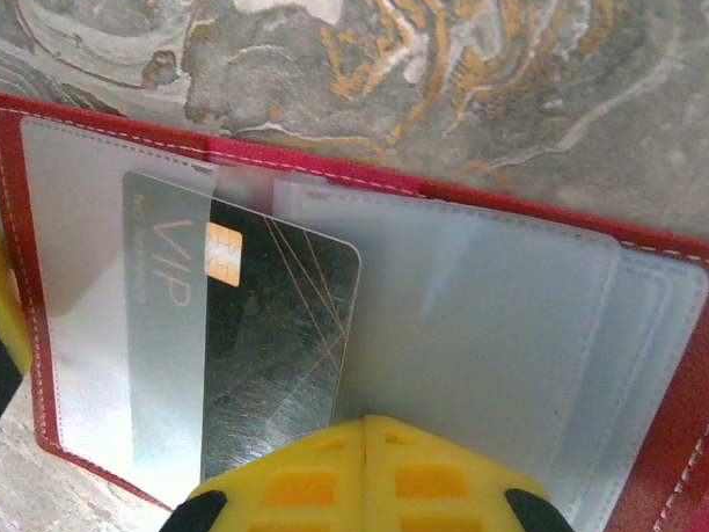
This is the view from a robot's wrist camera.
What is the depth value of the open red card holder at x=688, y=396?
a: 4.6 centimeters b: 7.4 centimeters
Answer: b
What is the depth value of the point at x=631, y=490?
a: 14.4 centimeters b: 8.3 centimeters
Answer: b
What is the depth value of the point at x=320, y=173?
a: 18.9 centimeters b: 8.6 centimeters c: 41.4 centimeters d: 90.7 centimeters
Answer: b
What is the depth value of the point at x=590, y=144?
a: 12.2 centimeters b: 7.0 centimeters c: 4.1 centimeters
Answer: b
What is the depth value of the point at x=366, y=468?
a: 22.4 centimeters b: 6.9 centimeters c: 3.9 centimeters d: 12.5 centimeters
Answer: b
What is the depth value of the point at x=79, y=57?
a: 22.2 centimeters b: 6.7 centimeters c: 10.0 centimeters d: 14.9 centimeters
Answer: c
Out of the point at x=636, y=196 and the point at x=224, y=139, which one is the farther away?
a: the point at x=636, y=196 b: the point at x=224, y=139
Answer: b
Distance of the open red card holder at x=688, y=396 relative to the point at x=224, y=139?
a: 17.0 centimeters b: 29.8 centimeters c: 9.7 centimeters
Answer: c
